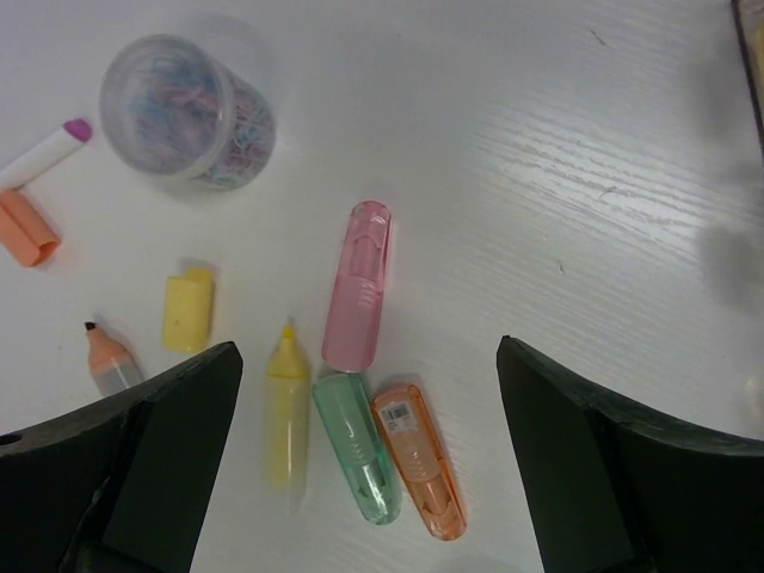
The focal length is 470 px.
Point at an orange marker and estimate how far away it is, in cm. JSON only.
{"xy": [115, 373], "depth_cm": 26.5}
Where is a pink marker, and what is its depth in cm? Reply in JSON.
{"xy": [351, 333], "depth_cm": 24.2}
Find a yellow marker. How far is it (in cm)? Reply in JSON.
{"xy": [288, 387], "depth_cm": 24.7}
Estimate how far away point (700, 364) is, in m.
0.227
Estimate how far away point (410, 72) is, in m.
0.236
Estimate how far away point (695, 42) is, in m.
0.216
